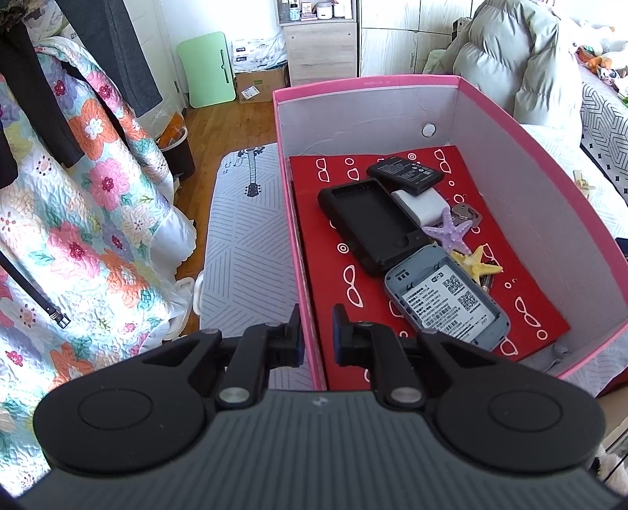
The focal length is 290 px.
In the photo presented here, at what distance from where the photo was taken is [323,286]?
209 millimetres

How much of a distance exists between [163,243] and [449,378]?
3.541ft

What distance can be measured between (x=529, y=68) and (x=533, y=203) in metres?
0.768

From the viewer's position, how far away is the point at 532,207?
200mm

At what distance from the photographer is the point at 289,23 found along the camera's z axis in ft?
4.602

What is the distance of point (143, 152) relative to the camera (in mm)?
840

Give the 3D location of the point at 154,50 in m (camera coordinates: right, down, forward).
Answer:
(-1.080, -1.264, 1.392)

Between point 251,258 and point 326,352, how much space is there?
0.375 feet

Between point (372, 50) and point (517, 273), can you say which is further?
point (372, 50)

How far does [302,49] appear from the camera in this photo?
154.2 centimetres

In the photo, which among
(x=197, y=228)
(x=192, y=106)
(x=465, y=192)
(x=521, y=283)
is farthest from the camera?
(x=192, y=106)

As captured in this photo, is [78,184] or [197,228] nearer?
[78,184]

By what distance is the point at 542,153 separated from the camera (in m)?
0.173

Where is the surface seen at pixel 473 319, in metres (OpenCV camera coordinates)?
(0.111, 0.055, 0.183)

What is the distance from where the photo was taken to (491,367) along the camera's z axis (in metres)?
0.063

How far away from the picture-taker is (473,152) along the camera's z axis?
27.2 centimetres

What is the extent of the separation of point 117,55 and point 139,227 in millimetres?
566

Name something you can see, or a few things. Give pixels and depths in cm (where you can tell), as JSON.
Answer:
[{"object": "pink cardboard box", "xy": [301, 275]}, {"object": "red mat", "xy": [334, 239], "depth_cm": 23.3}]
